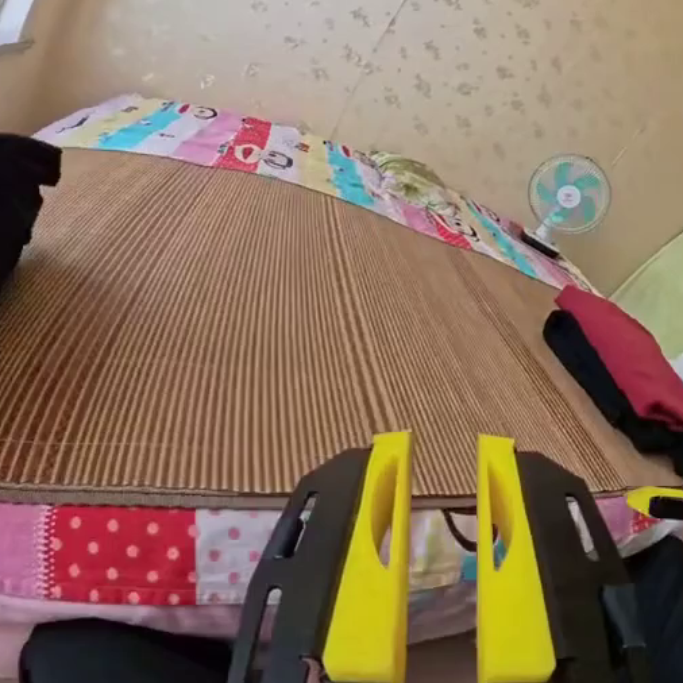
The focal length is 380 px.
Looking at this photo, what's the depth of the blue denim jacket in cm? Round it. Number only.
blue denim jacket not visible

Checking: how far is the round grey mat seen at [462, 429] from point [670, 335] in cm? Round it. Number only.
not visible

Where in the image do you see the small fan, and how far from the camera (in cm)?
[570, 193], 136 cm

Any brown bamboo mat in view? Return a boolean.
true

